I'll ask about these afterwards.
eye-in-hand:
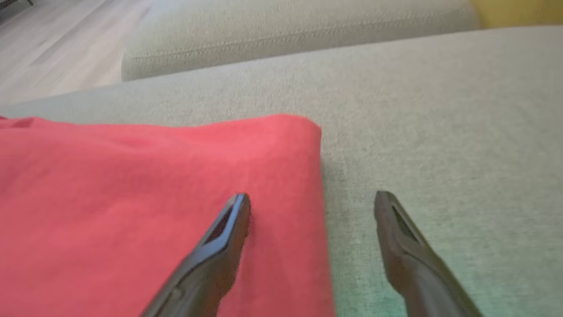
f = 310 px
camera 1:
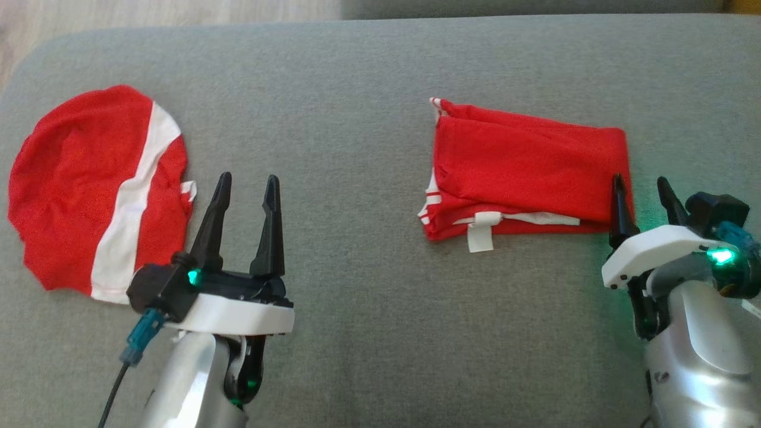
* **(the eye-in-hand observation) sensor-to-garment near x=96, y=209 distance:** 12.5 centimetres
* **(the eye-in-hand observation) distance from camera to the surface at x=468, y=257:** 11.8 centimetres
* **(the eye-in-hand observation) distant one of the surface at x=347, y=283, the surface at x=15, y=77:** the surface at x=15, y=77
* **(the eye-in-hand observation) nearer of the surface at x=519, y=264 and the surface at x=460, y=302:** the surface at x=460, y=302
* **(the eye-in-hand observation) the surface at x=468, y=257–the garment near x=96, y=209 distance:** 15.2 centimetres
